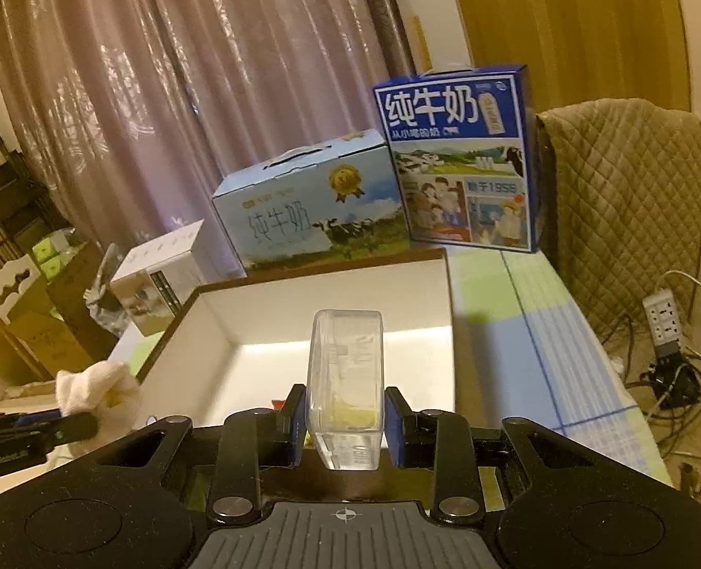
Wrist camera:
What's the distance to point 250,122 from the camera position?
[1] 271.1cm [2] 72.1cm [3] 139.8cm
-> [3]
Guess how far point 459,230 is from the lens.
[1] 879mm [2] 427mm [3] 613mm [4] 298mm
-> [3]
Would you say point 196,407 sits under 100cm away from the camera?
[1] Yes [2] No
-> [1]
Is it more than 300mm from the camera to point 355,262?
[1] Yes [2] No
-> [1]
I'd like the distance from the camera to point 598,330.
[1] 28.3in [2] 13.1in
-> [1]
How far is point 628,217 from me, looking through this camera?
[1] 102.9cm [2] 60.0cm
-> [2]
